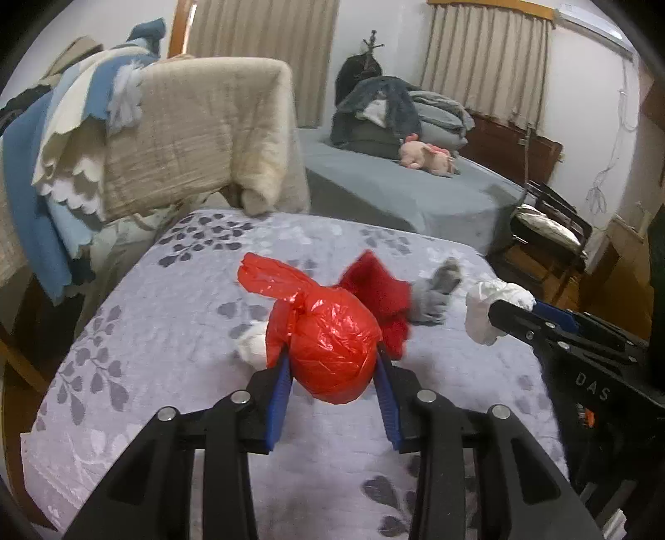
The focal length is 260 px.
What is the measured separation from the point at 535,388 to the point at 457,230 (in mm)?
761

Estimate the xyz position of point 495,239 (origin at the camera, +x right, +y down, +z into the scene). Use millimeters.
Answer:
(910, -245, 1201)

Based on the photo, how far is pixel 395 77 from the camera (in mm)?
1172

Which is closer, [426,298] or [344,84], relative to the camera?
[426,298]

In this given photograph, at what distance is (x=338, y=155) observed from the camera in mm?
1123

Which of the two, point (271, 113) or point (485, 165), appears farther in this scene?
point (485, 165)

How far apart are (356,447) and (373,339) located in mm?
112

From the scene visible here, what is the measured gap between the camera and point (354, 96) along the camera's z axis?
3.804 feet

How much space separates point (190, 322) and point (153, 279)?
104 millimetres

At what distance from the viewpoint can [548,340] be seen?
98 millimetres

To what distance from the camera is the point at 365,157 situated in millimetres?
1183

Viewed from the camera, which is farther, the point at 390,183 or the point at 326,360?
the point at 390,183

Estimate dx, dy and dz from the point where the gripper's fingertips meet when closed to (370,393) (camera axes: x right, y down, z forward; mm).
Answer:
(34, 63, 79)

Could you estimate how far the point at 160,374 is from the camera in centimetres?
18.5

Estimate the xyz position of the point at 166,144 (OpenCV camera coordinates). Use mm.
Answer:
(-284, -237, 318)

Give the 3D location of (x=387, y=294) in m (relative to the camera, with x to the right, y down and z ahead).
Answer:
(0.056, 0.012, 0.257)

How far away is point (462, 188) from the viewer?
102.5 centimetres

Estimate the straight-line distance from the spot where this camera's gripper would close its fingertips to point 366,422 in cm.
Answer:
10.3

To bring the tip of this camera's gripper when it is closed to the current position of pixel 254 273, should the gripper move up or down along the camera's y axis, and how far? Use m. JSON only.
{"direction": "up", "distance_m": 0.040}

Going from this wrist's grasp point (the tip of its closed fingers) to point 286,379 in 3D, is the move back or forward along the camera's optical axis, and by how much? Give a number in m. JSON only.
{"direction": "back", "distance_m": 0.030}

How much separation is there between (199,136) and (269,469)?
0.484 meters

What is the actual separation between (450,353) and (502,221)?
1285 mm

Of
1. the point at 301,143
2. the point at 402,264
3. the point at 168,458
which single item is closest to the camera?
the point at 168,458

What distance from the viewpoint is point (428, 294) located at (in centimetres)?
26.7

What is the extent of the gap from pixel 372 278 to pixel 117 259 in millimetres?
1412

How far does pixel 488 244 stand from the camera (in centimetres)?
115.6

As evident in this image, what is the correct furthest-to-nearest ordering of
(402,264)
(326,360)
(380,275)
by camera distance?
1. (402,264)
2. (380,275)
3. (326,360)
